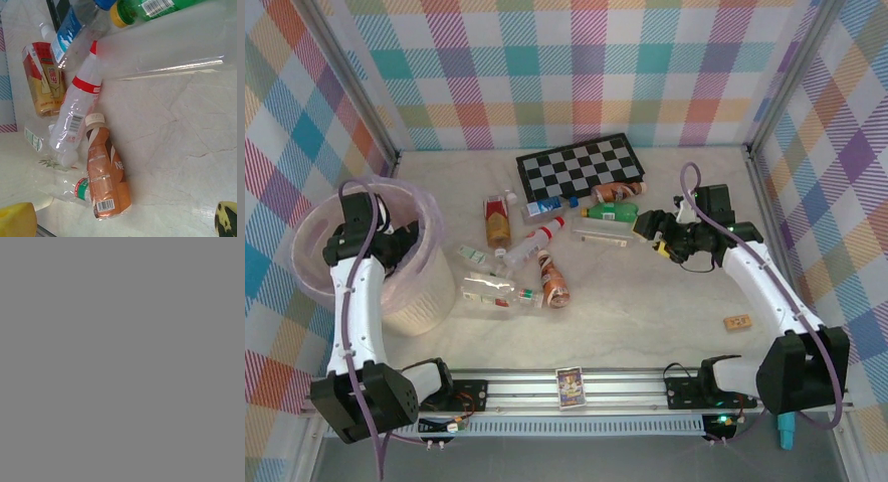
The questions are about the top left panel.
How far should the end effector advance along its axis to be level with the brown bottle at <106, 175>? about 192 mm
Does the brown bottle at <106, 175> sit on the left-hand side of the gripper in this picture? yes
